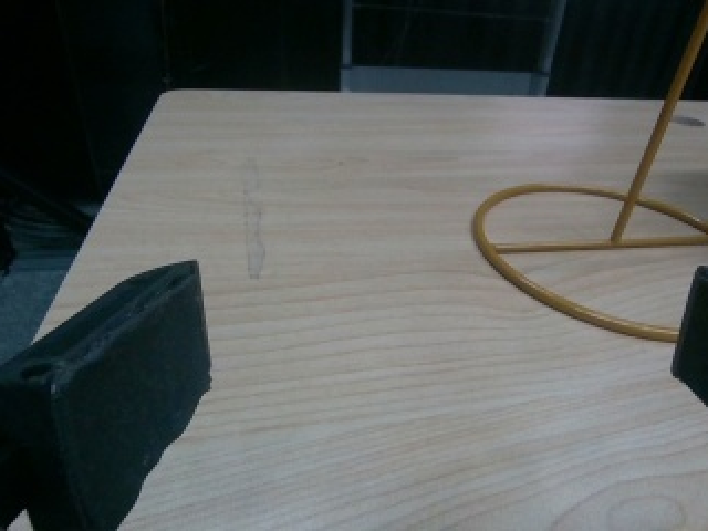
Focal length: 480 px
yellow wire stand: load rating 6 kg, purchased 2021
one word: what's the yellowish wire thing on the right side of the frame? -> stand
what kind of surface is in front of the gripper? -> light wood-grain tabletop
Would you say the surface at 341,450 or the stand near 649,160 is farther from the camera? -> stand near 649,160
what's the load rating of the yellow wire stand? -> 6 kg
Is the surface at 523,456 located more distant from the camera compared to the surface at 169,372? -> Yep
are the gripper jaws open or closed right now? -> The jaws are wide open.
